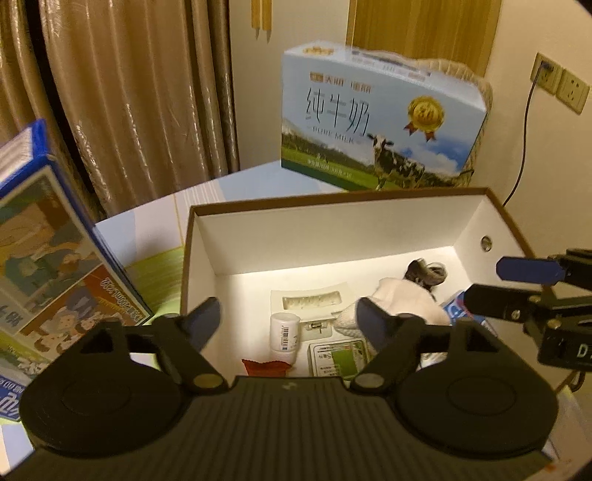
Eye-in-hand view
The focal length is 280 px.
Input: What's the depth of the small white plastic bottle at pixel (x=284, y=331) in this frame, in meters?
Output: The depth is 0.240 meters.
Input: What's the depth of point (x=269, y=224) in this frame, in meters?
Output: The depth is 0.265 meters.
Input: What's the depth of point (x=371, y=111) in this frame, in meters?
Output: The depth is 0.320 meters.
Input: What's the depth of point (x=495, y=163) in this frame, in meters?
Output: The depth is 0.636 meters.
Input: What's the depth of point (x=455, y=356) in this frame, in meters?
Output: The depth is 0.061 meters.
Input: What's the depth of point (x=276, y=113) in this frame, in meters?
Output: The depth is 0.783 meters.
